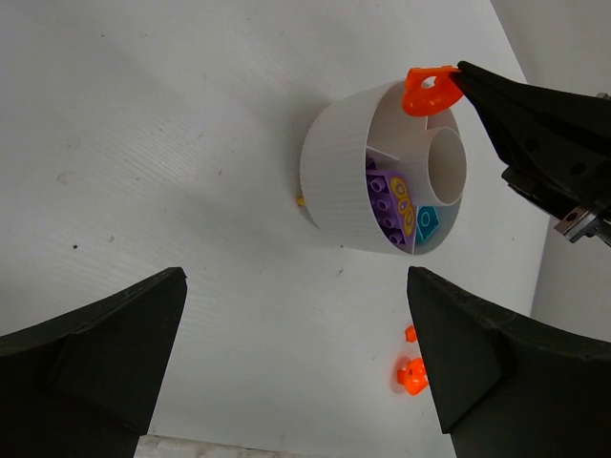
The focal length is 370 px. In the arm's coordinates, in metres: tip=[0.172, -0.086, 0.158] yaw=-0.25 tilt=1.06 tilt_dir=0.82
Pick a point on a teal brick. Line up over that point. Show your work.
Teal brick: pixel (427, 224)
Going straight down, the gripper lands at: (161, 254)
Gap right in the image ≈ 0.214 m
Gap up in the image ≈ 0.020 m
Image right, in the arm's axes = (cos(yaw), sin(yaw)) = (cos(-0.25), sin(-0.25)) = (0.969, -0.247)
Image up, in the arm's axes = (-sin(yaw), cos(yaw)) = (0.247, 0.969)
Move = gap right × image right + gap up × image up = 0.214 × (0.969, -0.247) + 0.020 × (0.247, 0.969) = (0.212, -0.033) m
Target = tip + move = (0.172, -0.086) + (0.212, -0.033) = (0.384, -0.119) m
Length of the move = √(0.212² + (-0.033)²) = 0.215 m
Lined up already (within 0.02 m)? 0.215 ≥ 0.02, so no
